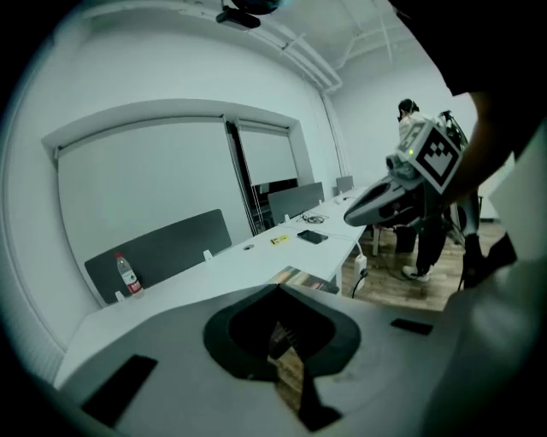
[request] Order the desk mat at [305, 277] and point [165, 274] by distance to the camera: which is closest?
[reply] desk mat at [305, 277]
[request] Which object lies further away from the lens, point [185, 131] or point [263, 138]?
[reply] point [263, 138]
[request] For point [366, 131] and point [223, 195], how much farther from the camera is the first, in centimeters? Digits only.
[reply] 83.8
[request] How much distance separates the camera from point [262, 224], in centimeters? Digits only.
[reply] 118.1
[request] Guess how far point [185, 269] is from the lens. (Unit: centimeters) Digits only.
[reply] 57.4
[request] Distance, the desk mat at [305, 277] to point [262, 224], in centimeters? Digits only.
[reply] 85.2
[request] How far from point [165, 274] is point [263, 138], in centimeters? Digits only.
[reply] 138.4
